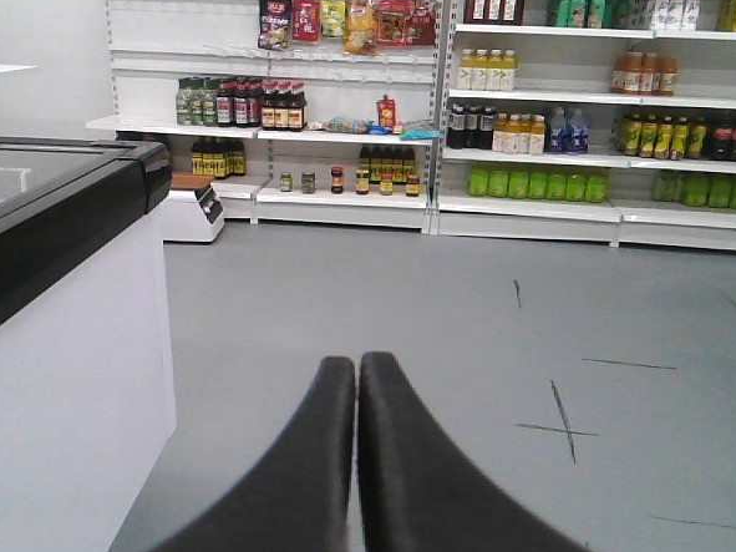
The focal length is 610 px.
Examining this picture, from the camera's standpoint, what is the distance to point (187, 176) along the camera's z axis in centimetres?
302.8

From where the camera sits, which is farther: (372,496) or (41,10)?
(41,10)

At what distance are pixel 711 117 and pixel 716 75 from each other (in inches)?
8.48

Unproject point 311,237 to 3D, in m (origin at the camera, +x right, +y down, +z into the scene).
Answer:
(-0.277, -0.189, 3.016)

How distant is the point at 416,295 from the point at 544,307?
19.31 inches

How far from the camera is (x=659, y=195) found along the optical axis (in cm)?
328.6

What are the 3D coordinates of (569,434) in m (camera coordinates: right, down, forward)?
(0.531, 0.416, 1.671)

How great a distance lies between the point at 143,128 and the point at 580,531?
2728 mm

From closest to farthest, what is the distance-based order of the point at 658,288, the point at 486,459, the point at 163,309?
the point at 163,309
the point at 486,459
the point at 658,288

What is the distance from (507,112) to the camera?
318.6 centimetres

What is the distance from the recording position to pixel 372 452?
10.2 cm

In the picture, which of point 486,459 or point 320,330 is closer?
point 486,459

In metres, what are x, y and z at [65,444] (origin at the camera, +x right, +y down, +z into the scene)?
(-0.337, 0.187, 0.698)

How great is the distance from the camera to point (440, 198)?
10.605 feet

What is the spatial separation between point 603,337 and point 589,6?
1.57m

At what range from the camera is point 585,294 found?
251.1 centimetres

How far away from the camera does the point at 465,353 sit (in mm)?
2035

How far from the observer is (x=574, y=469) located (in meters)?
1.54

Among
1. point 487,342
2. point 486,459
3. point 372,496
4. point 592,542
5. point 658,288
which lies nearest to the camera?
point 372,496

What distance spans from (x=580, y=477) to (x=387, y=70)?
7.797ft

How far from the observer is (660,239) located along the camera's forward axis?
3049 millimetres

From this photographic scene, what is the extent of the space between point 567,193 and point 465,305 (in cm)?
119.6

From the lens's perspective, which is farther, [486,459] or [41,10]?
[41,10]
